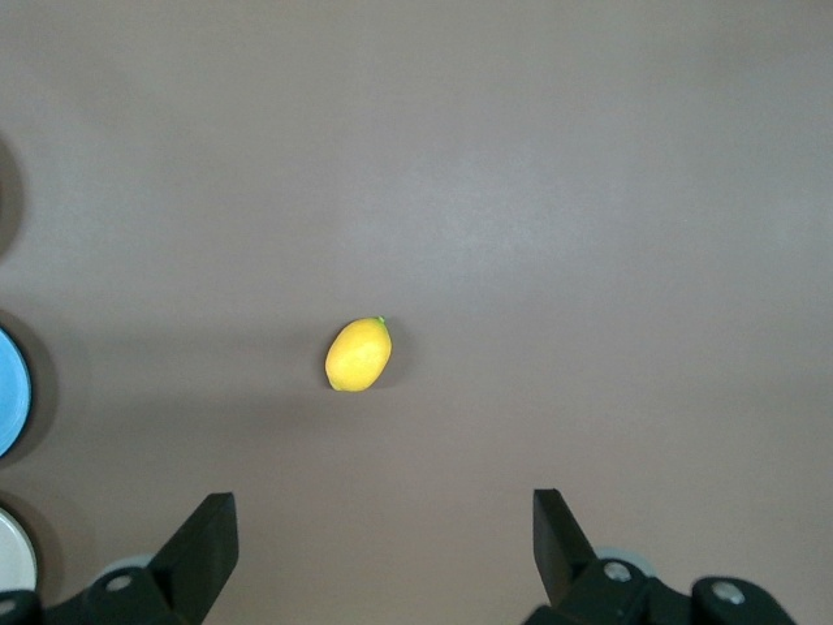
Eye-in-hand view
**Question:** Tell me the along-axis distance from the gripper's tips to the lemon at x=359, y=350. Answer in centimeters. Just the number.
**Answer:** 36.9

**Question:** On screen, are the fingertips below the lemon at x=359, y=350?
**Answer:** yes

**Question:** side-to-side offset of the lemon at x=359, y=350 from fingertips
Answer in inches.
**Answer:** left by 1.9

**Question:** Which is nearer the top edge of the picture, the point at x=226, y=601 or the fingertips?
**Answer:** the fingertips

